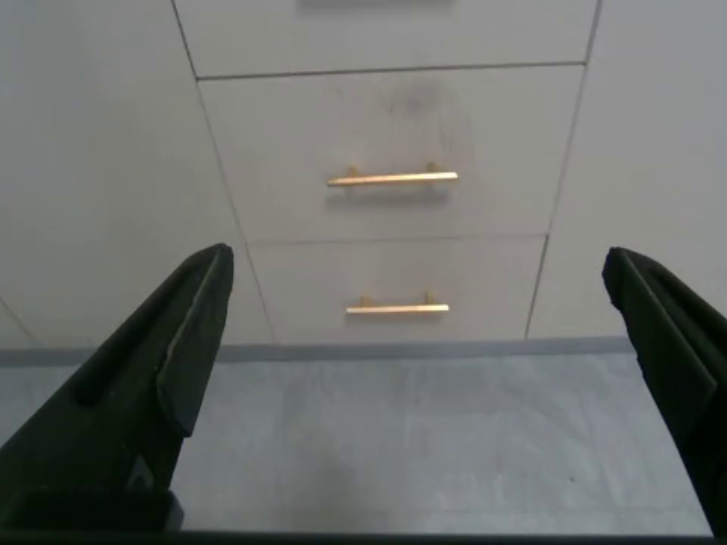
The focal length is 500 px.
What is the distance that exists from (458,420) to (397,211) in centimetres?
36.6

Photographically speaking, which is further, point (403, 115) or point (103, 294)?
point (103, 294)

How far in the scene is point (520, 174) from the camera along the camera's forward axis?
1.887 ft

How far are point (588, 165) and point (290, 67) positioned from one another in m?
0.352

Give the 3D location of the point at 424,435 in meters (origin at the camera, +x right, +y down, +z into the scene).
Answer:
(0.096, 0.253, 0.765)

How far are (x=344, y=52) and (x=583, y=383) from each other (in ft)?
2.094

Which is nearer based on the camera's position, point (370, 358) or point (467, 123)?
point (467, 123)

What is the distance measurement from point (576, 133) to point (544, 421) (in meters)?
0.450

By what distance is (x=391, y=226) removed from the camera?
0.635 m

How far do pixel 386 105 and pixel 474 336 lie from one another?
425 mm

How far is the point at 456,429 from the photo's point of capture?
768mm

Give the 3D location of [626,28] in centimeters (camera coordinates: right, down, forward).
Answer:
(25.0, -23.3, 45.6)

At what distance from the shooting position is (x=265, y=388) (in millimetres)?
852

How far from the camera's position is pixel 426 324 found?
2.553ft

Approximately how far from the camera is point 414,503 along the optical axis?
69.4 centimetres

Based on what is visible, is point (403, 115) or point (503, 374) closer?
point (403, 115)

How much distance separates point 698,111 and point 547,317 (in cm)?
35.5

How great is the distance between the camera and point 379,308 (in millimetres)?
725

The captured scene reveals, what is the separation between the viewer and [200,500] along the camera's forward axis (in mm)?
726

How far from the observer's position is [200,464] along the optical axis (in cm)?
76.6

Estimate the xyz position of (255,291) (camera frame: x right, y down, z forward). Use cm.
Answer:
(-15.4, 2.7, 71.9)
